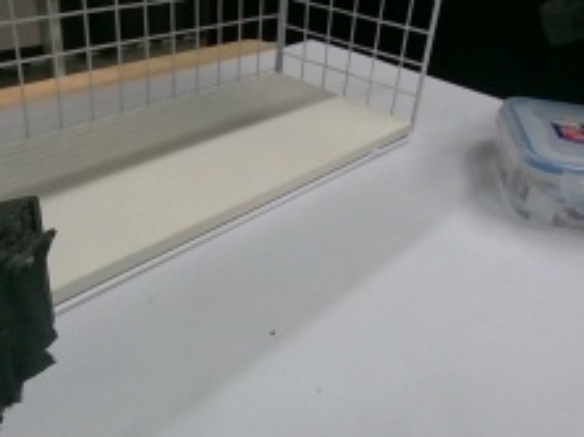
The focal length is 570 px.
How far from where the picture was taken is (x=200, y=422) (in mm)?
227

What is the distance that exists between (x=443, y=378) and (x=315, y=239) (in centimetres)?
11.6

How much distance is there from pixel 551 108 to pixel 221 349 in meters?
0.32

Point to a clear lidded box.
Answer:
[577,163]

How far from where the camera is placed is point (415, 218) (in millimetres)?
376

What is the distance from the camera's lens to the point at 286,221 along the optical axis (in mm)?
358

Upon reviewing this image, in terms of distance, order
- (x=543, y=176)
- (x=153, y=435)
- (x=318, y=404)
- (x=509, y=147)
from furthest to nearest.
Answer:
(x=509, y=147) > (x=543, y=176) > (x=318, y=404) > (x=153, y=435)

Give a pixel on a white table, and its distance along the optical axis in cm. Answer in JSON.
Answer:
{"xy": [349, 370], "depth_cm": 25.9}

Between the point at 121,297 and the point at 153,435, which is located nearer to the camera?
the point at 153,435

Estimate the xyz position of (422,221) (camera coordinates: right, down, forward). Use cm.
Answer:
(8.5, 0.2, 37.5)

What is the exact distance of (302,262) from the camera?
323 millimetres

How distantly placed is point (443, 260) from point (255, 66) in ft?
1.01

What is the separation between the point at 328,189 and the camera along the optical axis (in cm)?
39.8

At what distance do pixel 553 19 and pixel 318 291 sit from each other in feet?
0.88

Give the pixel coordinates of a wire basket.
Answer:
[48,45]

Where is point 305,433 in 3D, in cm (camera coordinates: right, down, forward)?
(0.5, 8.5, 22.8)

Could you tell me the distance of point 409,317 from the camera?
29.3 cm

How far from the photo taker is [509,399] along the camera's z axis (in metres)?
0.25

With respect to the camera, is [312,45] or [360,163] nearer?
[360,163]

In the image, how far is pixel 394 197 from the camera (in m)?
0.40
